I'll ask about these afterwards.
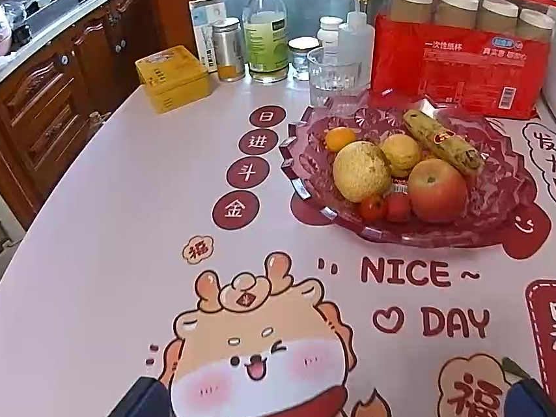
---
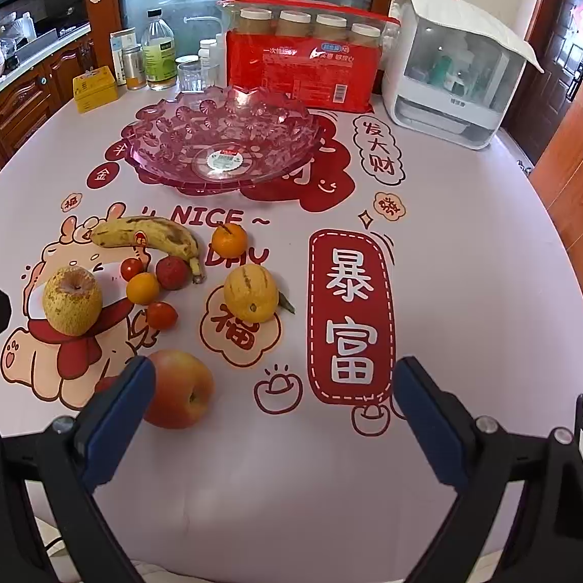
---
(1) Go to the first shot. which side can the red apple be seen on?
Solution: right
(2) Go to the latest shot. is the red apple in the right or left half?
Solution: left
